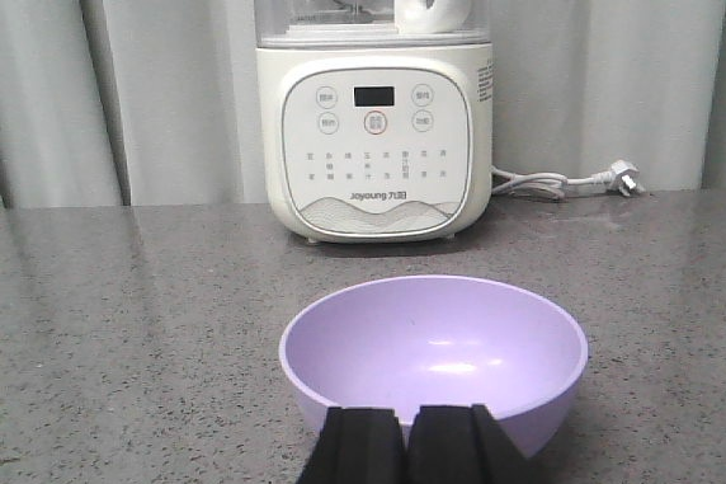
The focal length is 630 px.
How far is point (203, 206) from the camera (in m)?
0.689
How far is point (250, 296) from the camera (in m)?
0.465
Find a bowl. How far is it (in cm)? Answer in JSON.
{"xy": [401, 343], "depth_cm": 33.1}
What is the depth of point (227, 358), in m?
0.382
